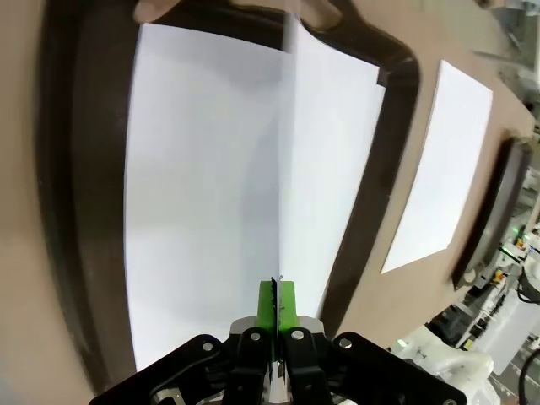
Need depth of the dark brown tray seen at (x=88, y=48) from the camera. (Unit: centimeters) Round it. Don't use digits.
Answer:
thirteen centimetres
